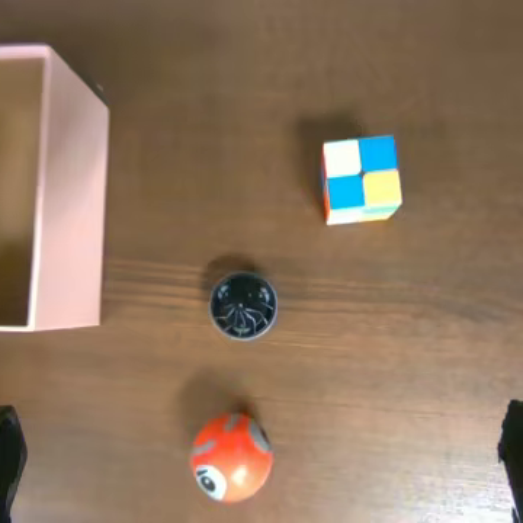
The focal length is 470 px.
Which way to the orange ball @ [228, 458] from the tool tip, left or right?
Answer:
left
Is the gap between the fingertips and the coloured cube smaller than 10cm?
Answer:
no
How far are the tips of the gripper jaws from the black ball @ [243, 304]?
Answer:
26.5cm
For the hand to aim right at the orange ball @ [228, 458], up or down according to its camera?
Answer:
down
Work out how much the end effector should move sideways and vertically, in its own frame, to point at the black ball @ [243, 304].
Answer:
0.7cm to the left and 10.9cm down
